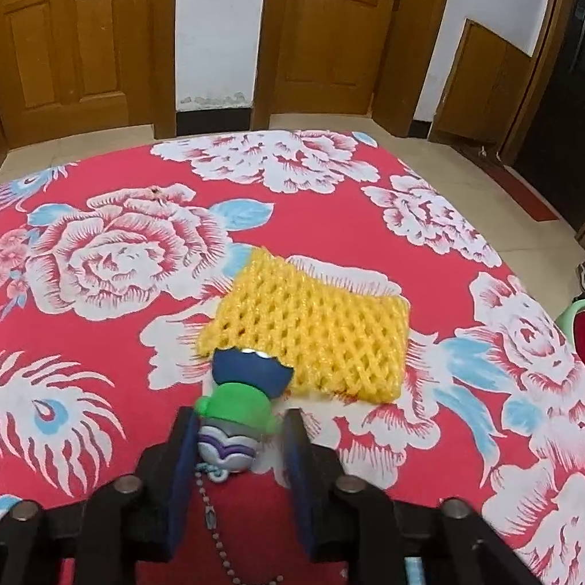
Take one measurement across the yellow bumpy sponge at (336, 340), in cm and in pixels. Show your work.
Actual size ≈ 8.0 cm
Endpoints: (221, 301), (404, 364)
Size in the image = √((404 − 221)² + (364 − 301)²) = 194 px
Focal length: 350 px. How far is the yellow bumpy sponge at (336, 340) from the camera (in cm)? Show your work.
Depth = focal length × actual size / size in the image = 350 × 8.0 / 194 = 14.4 cm
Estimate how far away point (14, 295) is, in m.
0.158
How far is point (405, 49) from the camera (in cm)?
133.7
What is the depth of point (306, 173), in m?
0.244
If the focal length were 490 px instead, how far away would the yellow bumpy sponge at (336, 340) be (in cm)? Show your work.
Depth = focal length × actual size / size in the image = 490 × 8.0 / 194 = 20.2 cm
